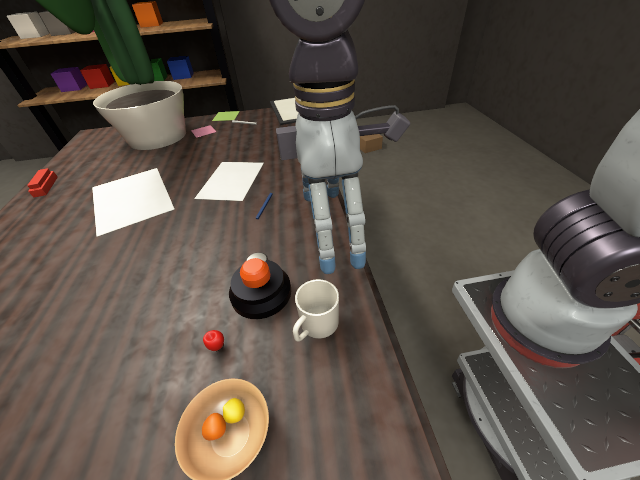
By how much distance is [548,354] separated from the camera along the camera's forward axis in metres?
0.477

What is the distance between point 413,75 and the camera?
3162 millimetres

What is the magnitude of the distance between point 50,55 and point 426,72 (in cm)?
330.5

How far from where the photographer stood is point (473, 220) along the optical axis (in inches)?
79.80

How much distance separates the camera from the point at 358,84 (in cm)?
313.1

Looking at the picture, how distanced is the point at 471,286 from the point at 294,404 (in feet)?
1.389

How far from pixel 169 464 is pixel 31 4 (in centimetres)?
312.4

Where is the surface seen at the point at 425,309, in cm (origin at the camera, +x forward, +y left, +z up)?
(155.1, -54.1, -35.6)

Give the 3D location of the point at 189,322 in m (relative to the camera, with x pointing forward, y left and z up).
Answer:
(0.702, 0.303, -0.192)

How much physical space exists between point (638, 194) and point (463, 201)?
6.552 ft

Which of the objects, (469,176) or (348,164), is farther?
(469,176)

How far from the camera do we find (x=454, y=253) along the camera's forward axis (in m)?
1.821

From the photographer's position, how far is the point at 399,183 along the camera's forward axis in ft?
7.864

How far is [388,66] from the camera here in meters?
3.063

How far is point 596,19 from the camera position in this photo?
2.027 m

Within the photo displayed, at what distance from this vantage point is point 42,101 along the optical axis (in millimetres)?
2181

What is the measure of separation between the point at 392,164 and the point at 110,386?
245.6 centimetres

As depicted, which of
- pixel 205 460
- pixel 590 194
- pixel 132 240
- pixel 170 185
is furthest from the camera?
pixel 170 185

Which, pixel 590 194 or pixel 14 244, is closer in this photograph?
pixel 590 194

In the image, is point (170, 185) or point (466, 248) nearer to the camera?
point (170, 185)

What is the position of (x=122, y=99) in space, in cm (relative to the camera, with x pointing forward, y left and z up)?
(139.0, 90.8, 64.6)

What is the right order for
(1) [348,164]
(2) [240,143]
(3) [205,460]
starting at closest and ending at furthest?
(1) [348,164] → (3) [205,460] → (2) [240,143]

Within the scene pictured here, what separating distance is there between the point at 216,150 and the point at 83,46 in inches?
78.09
